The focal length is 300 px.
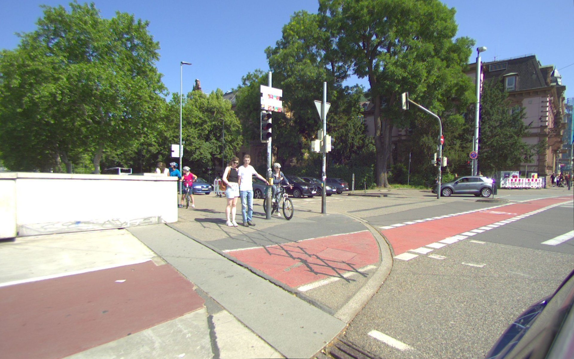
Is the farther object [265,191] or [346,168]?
[346,168]

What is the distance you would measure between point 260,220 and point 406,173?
2960cm

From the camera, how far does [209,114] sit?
45444 millimetres

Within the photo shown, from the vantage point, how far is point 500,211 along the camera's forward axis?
41.2ft

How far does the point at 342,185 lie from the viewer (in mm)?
25783

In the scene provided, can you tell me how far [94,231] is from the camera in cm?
602

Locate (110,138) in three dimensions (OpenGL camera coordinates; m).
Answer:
(-16.12, 3.35, -27.73)

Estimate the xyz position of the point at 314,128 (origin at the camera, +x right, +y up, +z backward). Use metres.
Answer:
(4.09, 6.00, -38.77)

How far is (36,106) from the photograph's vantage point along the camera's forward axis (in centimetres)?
2609

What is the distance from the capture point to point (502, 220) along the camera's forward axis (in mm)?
9985

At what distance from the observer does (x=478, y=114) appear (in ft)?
92.0

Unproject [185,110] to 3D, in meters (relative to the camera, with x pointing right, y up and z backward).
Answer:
(-10.02, 6.44, -30.38)

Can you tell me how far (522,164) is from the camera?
1263 inches

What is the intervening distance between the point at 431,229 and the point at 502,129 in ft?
87.7

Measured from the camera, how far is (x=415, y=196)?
21.8 meters

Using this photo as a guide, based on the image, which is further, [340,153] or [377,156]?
[340,153]

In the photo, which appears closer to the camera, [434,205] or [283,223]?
[283,223]

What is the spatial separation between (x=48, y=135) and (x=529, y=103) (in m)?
52.3

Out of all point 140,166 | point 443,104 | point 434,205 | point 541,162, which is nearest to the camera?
point 434,205

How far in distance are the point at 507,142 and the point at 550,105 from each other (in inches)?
370

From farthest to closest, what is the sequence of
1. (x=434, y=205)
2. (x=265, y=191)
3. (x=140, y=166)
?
(x=140, y=166) → (x=434, y=205) → (x=265, y=191)

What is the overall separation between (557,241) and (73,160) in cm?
4284

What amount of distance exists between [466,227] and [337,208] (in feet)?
18.0
